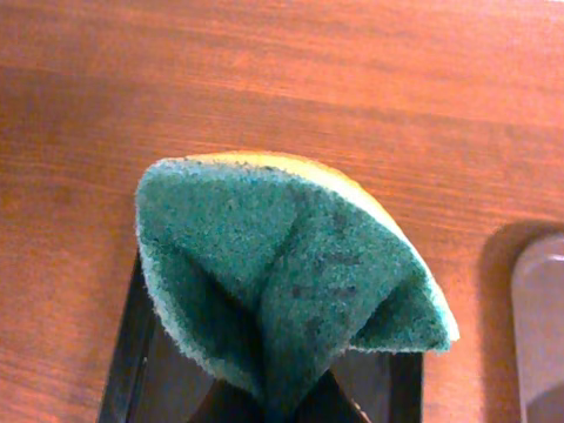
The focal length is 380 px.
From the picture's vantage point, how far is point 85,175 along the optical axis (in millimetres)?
312

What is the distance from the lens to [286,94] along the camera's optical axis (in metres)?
0.34

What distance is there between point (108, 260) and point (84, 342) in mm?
60

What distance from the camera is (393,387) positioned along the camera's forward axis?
0.857ft

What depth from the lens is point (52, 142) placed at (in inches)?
12.64

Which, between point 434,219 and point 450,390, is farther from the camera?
point 434,219

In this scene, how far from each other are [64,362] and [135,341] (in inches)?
2.31

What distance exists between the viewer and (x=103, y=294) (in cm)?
28.0

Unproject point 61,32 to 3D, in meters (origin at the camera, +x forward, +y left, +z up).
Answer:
(0.359, 0.209, 0.170)

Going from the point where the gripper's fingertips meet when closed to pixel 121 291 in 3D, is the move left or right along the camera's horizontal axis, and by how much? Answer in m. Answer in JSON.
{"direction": "left", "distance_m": 0.118}

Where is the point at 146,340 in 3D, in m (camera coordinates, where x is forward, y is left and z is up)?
(0.262, 0.094, -0.089)

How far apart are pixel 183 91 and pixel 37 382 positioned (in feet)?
0.83

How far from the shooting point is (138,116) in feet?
1.08

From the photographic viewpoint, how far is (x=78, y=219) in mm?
300

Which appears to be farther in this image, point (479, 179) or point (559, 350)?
point (479, 179)

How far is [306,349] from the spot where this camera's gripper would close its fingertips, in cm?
2.2

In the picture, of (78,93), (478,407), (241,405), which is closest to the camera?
(241,405)

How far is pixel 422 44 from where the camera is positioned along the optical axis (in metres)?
0.36

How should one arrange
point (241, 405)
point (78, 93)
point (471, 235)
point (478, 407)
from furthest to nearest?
1. point (78, 93)
2. point (471, 235)
3. point (478, 407)
4. point (241, 405)

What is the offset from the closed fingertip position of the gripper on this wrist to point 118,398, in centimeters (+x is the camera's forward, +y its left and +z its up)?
(14.5, 10.3, -8.5)

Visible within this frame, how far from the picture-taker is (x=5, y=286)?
282mm

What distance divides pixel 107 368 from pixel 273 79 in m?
0.27

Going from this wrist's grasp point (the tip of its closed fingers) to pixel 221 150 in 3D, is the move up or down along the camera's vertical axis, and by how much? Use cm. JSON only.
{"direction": "up", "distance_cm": 8.5}

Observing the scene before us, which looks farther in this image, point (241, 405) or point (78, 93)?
point (78, 93)

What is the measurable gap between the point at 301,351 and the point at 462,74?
355 mm

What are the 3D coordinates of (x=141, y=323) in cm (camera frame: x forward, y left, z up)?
(25.9, 9.6, -7.6)

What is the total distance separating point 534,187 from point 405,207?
112 millimetres
